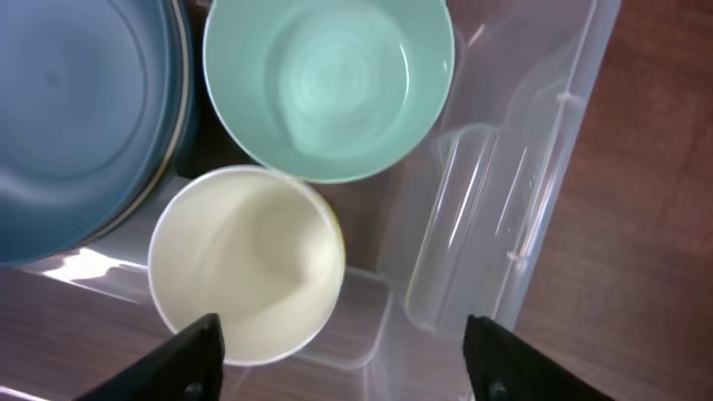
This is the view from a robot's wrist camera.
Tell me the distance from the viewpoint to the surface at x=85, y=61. About 214 millimeters.
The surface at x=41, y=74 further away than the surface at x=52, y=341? No.
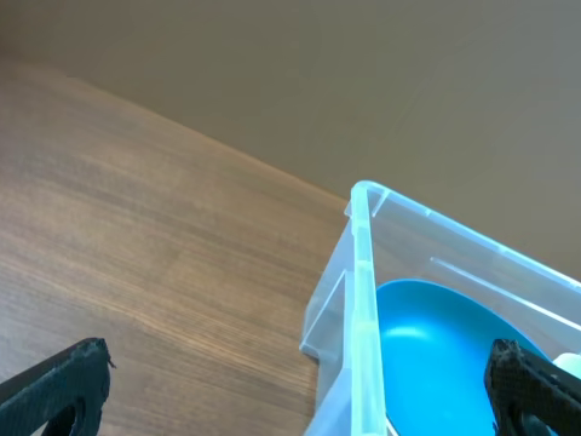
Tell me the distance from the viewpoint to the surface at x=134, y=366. About 259 millimeters.
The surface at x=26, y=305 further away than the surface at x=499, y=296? No.
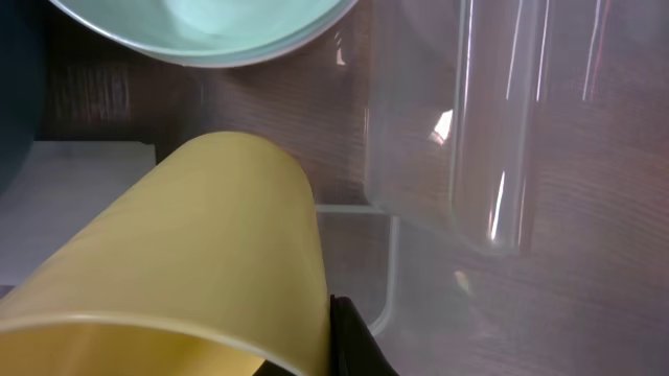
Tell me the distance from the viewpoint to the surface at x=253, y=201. About 92 millimeters.
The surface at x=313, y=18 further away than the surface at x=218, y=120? No.
